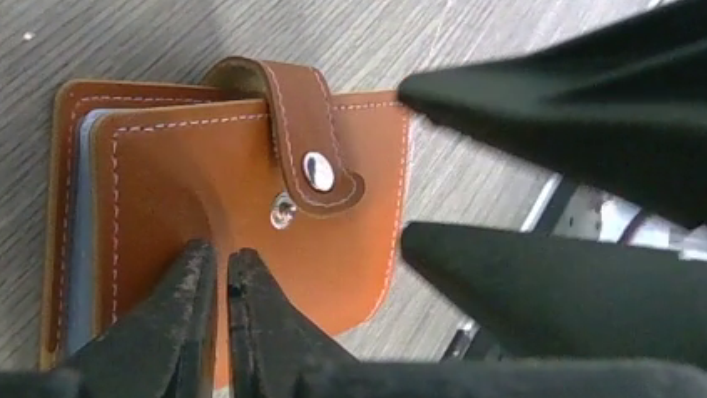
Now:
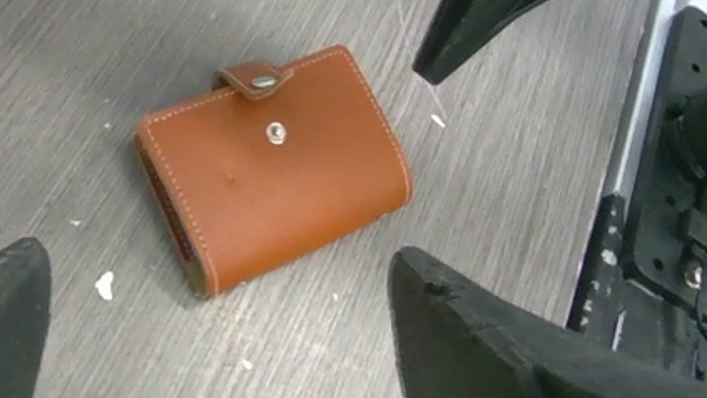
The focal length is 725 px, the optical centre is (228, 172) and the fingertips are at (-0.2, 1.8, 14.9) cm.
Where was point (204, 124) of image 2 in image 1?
[202, 162]
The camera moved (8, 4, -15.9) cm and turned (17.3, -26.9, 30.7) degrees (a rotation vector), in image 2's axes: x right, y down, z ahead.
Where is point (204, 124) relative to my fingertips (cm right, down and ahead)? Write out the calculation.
Match in image 1: (202, 162)
Lens distortion: small
Corrected for the turn = (202, 162) rotated by (-17.3, 26.9, -30.7) degrees = (618, 307)
Shift in x = 618 - 204 = 414 px
Pixels from centre = 618 - 228 = 390 px
Depth = (focal length · move right - pixels from centre · move ahead) / shift = (725 · 8 - 390 · (-15.9)) / 414 = (5800 - (-6201)) / 414 = 12001 / 414 = 29.0 cm
Right of the camera = (x - centre x) · depth / focal length = (204 - 228) · 29.0 / 725 = -1.0 cm
Down from the camera = (y - centre y) · depth / focal length = (124 - 172) · 29.0 / 725 = -1.9 cm
Offset = (right, down, depth) - fingertips = (-1.0, -1.9, 29.0) - (-0.2, 1.8, 14.9) = (-0.8, -3.7, 14.1) cm
Between the fingers? no
